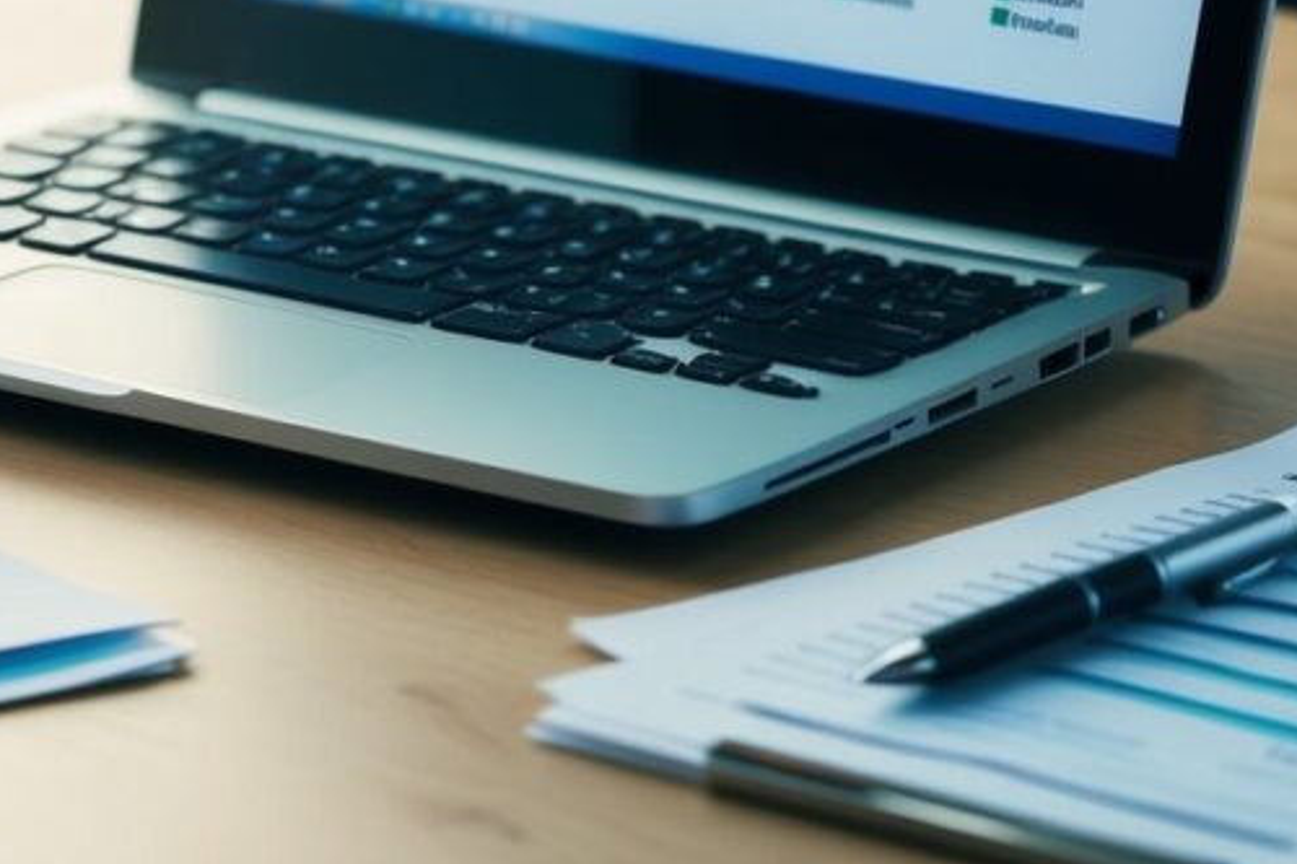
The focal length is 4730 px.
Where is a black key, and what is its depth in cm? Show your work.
Position in the image: (268, 278)
Edges: (99, 245), (444, 307)
Span in pixels = sqrt((444 - 99)**2 + (307 - 245)**2) = 351 px
True span ~ 7.1 cm
Distance from the camera = focal length * true span / span in pixels = 4730 * 7.1 / 351 = 95.7 cm
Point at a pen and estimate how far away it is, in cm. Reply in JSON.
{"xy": [1108, 592], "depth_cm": 82.7}
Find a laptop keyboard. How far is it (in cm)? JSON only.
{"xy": [452, 258], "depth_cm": 97.6}
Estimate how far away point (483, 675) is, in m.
0.828
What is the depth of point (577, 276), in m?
0.965
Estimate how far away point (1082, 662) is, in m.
0.821
